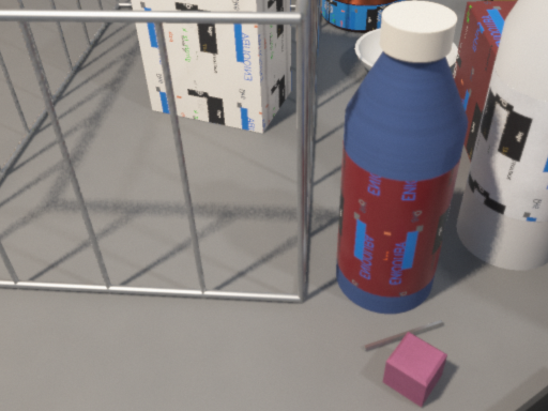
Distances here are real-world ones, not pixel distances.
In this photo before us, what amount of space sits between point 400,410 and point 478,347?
5.7 cm

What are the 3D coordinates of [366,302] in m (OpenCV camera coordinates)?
(0.051, 0.053, 0.323)

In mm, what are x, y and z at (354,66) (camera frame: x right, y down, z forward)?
(73, -126, 521)

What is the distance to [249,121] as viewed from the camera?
0.446m

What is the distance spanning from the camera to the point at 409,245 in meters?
0.287

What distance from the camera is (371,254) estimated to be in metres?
0.296

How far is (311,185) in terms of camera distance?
15.90 inches

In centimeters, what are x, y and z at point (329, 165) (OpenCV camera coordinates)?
(4.0, -2.9, 41.9)

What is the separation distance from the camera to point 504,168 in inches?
11.95

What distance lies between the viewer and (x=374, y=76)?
0.818ft

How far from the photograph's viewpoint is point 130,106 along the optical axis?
1.587 ft

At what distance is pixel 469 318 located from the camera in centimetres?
32.1

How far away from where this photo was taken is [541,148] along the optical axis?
0.284 m
